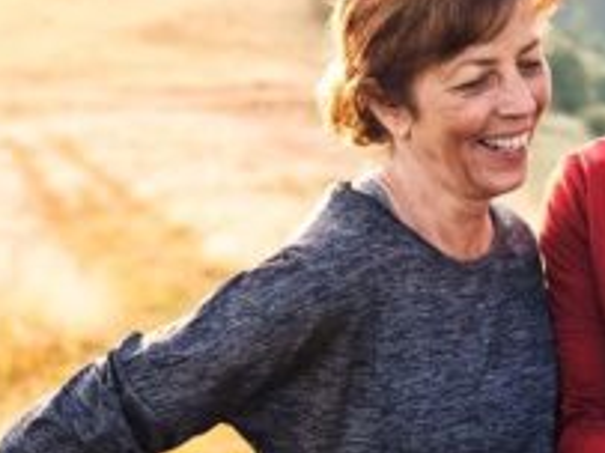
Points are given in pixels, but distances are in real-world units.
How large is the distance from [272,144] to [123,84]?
1526 cm

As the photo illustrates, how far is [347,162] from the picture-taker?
83.9ft

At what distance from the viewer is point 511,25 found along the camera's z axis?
2340 millimetres

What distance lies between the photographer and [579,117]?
40.0m

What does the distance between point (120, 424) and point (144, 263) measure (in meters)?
13.3

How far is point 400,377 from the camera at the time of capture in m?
2.32

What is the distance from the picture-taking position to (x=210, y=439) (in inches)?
347

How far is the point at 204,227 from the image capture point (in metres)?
17.3

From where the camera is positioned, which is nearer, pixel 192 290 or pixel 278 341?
pixel 278 341

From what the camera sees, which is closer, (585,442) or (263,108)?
(585,442)

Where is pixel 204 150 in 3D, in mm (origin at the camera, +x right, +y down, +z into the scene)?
(-2189, -1800, 26016)

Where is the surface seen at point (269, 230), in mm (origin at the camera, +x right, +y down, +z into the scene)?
(-425, 46, 16344)

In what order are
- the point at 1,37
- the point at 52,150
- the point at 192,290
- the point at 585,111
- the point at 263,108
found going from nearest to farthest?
the point at 192,290 → the point at 52,150 → the point at 263,108 → the point at 585,111 → the point at 1,37

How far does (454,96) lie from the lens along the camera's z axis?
234cm

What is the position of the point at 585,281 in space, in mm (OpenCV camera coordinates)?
(679, 133, 2561)

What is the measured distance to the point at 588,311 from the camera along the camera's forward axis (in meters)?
2.53

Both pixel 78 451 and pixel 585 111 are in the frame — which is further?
pixel 585 111

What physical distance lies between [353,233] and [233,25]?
51.7 meters

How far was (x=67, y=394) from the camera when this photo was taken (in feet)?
7.77

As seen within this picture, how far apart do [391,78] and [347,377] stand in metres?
0.65

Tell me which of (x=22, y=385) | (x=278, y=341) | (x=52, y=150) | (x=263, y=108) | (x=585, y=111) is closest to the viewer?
(x=278, y=341)

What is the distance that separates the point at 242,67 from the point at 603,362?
137 ft

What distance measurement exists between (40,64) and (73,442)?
148 ft
